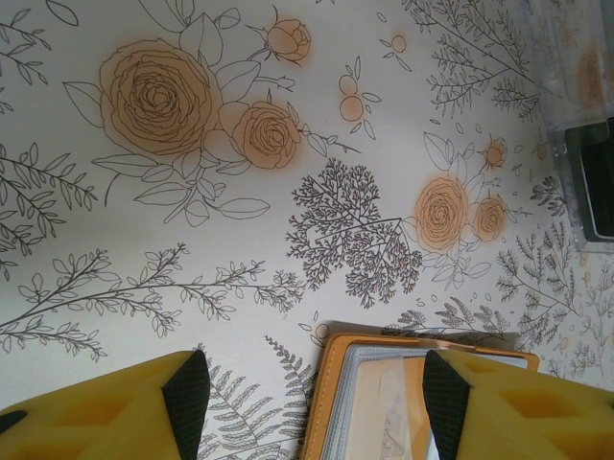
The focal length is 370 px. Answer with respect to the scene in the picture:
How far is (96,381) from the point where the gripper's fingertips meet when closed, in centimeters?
4.9

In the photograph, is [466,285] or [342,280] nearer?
[342,280]

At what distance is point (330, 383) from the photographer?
170 mm

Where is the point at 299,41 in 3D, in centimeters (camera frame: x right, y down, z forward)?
(-0.4, -7.8, 15.2)

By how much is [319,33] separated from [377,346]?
143 mm

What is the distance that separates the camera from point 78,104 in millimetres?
118

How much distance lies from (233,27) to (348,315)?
133mm

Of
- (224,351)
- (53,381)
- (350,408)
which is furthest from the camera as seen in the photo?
(350,408)

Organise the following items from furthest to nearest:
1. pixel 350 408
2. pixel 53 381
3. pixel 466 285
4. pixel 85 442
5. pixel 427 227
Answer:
pixel 466 285, pixel 427 227, pixel 350 408, pixel 53 381, pixel 85 442

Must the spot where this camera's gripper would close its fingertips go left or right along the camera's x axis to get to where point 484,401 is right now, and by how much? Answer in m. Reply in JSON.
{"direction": "right", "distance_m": 0.029}

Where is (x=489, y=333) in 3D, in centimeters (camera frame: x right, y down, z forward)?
(11.4, 6.6, 23.5)

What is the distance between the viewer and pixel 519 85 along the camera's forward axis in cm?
22.3

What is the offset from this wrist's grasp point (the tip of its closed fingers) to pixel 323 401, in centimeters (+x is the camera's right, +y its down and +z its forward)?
(0.4, 4.3, 7.6)

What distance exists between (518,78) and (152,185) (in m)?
0.216

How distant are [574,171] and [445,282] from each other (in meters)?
0.136

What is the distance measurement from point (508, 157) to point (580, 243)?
112 mm

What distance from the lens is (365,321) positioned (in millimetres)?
184

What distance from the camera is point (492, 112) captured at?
21.4cm

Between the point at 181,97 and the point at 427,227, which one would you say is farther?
the point at 427,227

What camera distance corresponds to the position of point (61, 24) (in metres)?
0.114

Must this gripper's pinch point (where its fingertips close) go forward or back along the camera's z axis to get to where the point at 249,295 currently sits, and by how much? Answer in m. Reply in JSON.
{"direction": "forward", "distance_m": 0.060}

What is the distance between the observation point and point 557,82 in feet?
0.794

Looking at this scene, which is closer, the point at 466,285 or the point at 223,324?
the point at 223,324

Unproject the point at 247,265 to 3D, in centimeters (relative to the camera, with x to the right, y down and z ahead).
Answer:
(-2.6, 1.4, 15.2)

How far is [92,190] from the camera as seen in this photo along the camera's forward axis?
12.3cm

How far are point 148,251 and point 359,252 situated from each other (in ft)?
0.305

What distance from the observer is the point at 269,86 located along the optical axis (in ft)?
0.486
